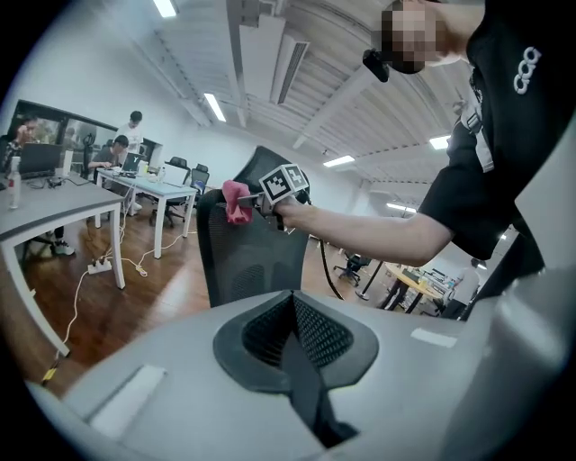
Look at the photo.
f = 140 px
**Who is nearer to the camera, point <177, 227> or point <201, 275>?**
Point <201, 275>.

**What's the camera depth reading for point <388, 282>?**
3.09 m.

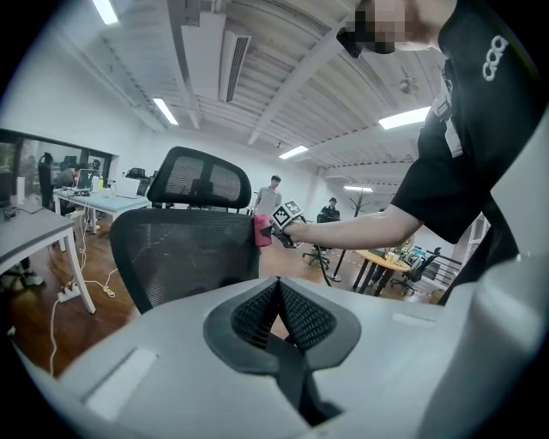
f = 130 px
**Who is nearer to the camera, point <278, 249> or point <229, 171>?**
Point <229, 171>.

**What's the camera depth reading for point <334, 250>?**
3.68 m.

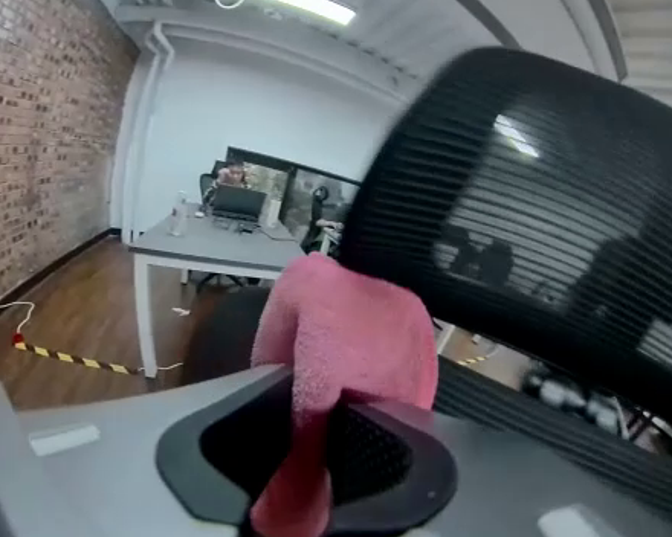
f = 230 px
**Who is nearer to the camera, point <452, 168> or point <316, 241>?**
Point <452, 168>.

**What's the camera depth reading for point <268, 122>?**
2.33 m.

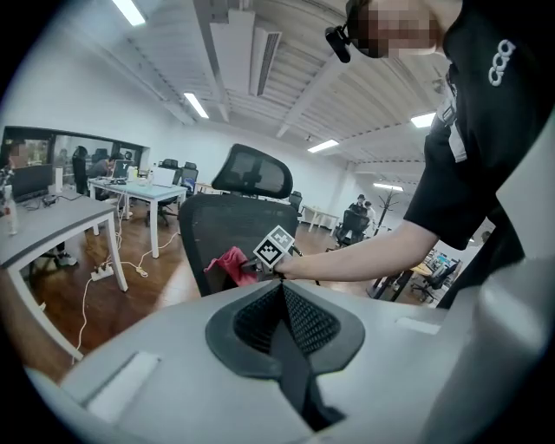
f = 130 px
**Who is nearer to the camera, point <214, 146> or point <257, 106>?**
Point <257, 106>.

**What's the camera depth reading for point <294, 201>?**
3.88 m.

